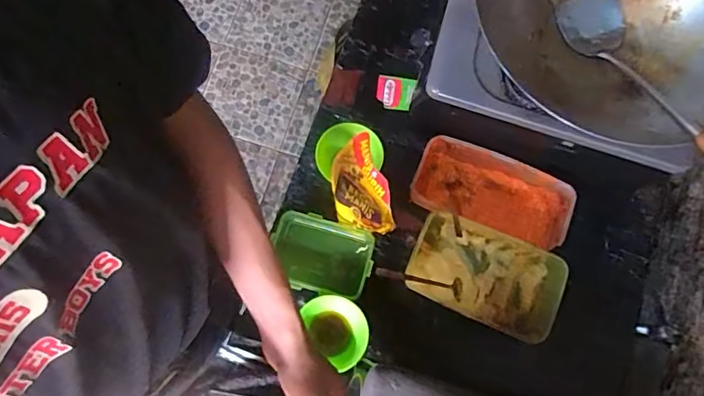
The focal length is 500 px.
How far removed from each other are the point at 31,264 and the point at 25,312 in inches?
1.26

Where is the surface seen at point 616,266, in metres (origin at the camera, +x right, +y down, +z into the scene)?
(0.463, 0.119, 0.893)

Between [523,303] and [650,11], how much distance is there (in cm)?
48.3

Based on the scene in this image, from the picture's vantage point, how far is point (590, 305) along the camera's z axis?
91.3 centimetres

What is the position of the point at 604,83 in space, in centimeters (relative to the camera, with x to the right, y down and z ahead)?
(36.3, -16.5, 73.2)

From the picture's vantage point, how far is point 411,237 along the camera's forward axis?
2.803 feet

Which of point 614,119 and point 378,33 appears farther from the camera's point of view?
point 378,33

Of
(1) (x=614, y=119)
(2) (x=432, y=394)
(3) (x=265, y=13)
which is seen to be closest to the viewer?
(2) (x=432, y=394)

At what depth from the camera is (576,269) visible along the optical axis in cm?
92.5

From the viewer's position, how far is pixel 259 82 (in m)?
1.609

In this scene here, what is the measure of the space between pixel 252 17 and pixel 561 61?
118.4cm

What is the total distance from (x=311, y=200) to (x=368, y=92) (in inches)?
9.12

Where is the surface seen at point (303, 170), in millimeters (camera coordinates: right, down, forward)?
(-86, -48, 883)

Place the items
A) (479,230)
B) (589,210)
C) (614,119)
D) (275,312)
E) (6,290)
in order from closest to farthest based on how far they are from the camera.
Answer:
(6,290)
(275,312)
(614,119)
(479,230)
(589,210)

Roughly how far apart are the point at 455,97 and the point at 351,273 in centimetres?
33.3

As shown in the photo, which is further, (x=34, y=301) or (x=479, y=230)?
(x=479, y=230)

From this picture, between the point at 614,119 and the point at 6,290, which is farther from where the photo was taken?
the point at 614,119

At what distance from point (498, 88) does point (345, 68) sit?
1.004 feet

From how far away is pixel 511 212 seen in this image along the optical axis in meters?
0.878

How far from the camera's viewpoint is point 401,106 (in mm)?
918

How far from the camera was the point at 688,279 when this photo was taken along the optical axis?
857mm

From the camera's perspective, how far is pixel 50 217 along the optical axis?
0.849 feet

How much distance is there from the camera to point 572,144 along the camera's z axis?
775mm
